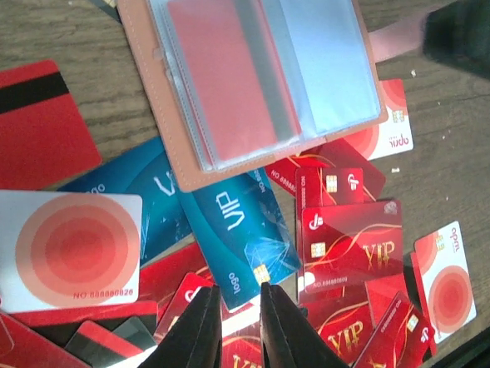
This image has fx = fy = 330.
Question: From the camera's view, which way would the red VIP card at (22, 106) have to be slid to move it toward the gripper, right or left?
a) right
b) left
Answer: a

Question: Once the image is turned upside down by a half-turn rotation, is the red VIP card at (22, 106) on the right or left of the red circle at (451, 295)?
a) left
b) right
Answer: b

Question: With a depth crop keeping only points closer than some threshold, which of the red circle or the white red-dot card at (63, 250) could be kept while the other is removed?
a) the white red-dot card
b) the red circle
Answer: a

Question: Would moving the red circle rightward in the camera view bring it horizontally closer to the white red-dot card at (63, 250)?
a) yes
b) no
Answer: b

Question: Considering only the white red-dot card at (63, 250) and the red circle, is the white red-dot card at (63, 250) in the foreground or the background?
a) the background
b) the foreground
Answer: b

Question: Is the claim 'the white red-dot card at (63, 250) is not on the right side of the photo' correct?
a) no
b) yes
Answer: b

